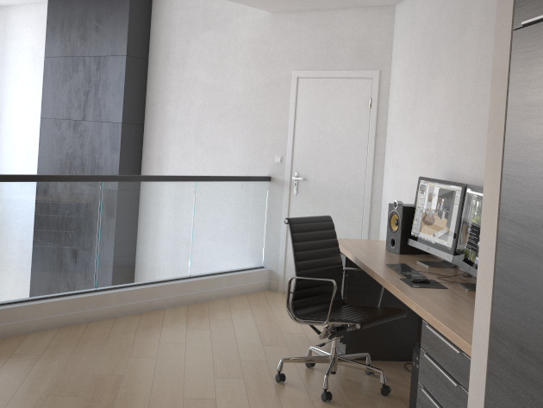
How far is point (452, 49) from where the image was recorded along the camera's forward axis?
501 centimetres

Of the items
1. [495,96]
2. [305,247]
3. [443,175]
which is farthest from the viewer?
[443,175]

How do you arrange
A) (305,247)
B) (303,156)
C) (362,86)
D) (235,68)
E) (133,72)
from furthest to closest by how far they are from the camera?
(133,72), (235,68), (303,156), (362,86), (305,247)

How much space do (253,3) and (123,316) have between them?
3.03 meters

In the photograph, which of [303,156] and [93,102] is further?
[93,102]

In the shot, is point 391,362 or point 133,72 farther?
point 133,72

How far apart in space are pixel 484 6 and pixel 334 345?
2235 mm

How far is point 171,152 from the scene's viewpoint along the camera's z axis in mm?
8340

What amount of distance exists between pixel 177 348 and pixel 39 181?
5.02ft

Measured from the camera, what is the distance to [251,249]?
7.39m

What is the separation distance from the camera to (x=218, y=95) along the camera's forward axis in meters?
7.89

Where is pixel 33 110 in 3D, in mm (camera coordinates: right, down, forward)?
(-3073, -1207, 9943)

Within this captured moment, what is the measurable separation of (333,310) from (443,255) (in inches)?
30.2

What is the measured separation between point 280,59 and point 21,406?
4319mm

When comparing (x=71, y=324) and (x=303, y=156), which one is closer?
(x=71, y=324)

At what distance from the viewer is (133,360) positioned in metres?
4.96

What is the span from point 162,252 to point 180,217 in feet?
1.10

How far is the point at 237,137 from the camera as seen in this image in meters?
7.73

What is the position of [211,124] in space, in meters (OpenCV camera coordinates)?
(-0.62, -0.83, 7.96)

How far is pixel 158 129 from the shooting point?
333 inches

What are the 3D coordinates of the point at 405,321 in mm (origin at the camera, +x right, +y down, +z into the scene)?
(922, 803, 5282)

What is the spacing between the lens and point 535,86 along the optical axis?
2.39 metres

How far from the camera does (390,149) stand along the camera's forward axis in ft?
21.3
